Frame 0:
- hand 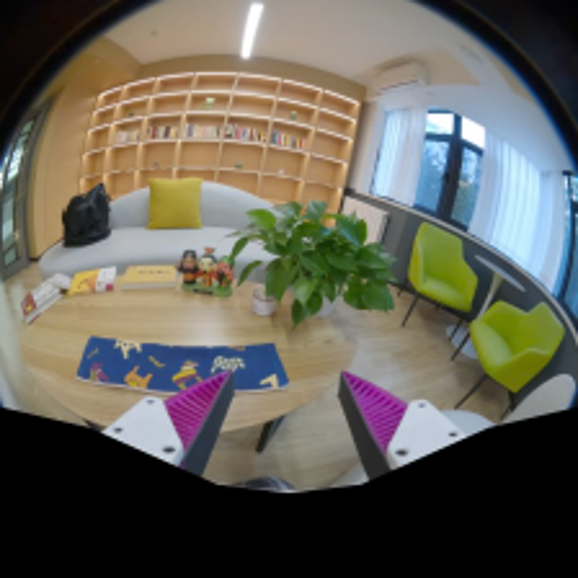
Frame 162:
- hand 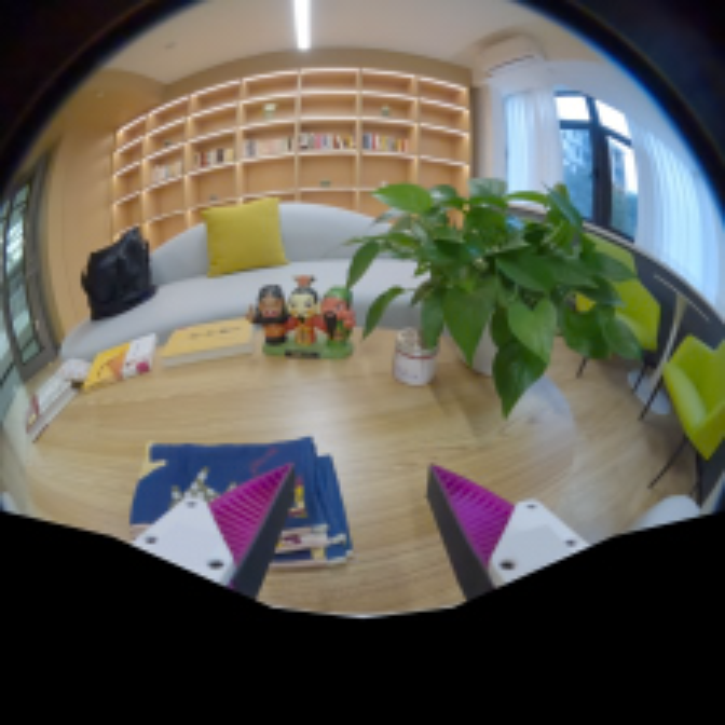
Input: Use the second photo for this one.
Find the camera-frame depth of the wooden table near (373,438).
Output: approximately 36.1 centimetres
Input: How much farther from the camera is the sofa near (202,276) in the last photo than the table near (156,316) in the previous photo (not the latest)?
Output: 67.8 centimetres
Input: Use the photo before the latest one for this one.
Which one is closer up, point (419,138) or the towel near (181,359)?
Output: the towel near (181,359)
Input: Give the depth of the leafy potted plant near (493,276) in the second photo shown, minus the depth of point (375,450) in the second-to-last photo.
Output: 22.0 centimetres
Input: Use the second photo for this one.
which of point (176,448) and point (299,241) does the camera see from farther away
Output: point (299,241)
